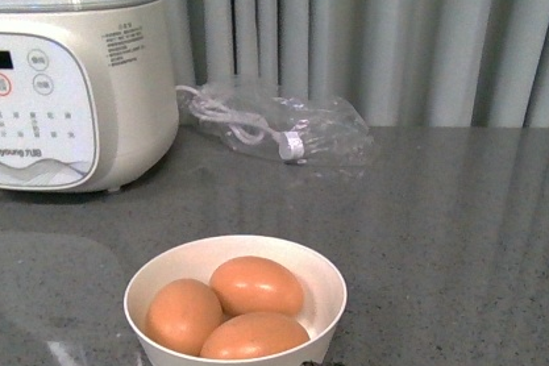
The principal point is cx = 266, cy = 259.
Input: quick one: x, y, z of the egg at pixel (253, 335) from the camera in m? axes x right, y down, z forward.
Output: (-0.007, 0.037, 0.256)
